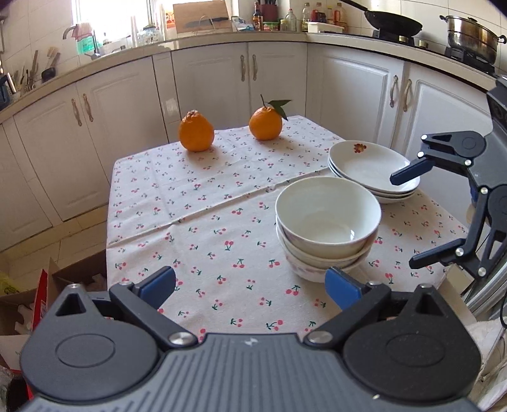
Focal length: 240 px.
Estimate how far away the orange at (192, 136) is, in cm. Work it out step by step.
True size ≈ 7.9 cm
Edge pixels: (184, 147), (207, 119)
Size in pixels = √((207 − 184)² + (147 − 119)²) = 36 px
Distance from the camera = focal length × true size ÷ size in pixels = 240 × 7.9 ÷ 36 = 52.7 cm
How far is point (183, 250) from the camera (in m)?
0.31
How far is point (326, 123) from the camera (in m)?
1.24
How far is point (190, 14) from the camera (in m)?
1.04
